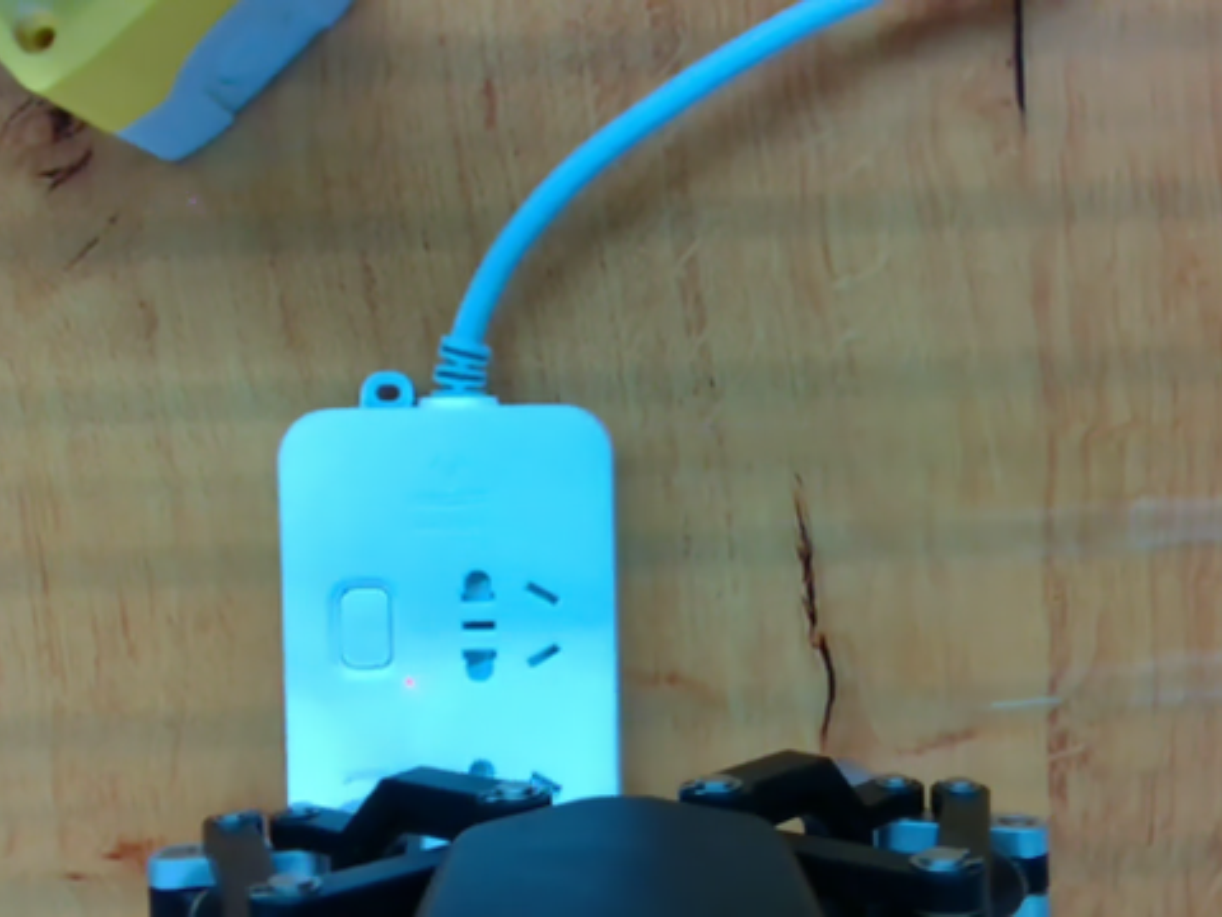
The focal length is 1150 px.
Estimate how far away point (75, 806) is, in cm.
28.7
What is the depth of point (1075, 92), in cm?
27.9
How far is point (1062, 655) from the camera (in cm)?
28.7
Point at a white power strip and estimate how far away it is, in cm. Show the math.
Position in the image: (446, 492)
Edges: (282, 591), (613, 582)
Apparent size = sqrt((613 - 282)**2 + (591 - 582)**2) = 331 px
Physical size ~ 7.3 cm
Distance from the camera = focal length * physical size / apparent size = 1150 * 7.3 / 331 = 25.4 cm
